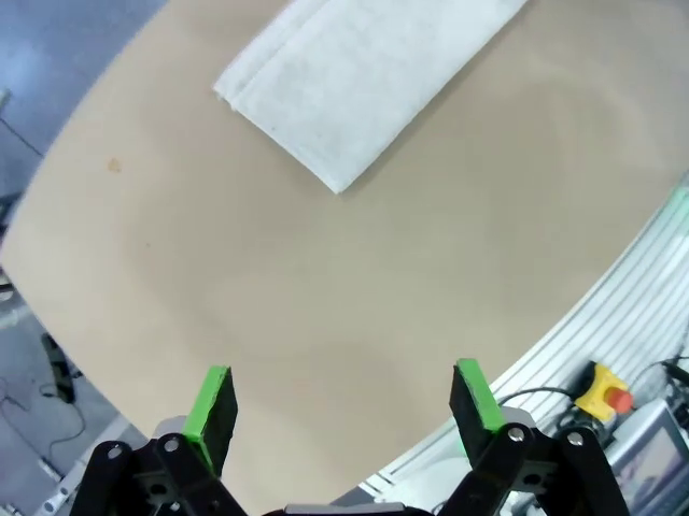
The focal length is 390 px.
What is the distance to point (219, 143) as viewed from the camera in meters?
0.388

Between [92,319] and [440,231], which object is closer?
[440,231]

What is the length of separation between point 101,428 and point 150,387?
153.0 cm

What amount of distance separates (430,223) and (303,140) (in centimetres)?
15.7

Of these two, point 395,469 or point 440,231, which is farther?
point 395,469

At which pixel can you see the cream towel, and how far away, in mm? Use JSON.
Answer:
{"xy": [366, 75], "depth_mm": 371}

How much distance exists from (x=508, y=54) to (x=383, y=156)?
0.188 m

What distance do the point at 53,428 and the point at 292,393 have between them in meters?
1.981

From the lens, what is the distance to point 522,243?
1.318 ft

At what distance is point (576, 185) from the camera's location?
1.270 feet

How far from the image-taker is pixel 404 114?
37.8 cm

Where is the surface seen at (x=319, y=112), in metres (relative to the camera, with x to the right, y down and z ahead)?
(-0.025, -0.157, 0.379)

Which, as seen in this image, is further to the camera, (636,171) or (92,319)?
(92,319)

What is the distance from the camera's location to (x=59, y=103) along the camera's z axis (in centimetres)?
121.7

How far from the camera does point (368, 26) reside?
1.178ft

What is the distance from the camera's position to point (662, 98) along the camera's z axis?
14.07 inches

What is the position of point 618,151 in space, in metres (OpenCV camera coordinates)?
(0.333, -0.139, 0.376)

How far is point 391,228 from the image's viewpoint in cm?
40.2
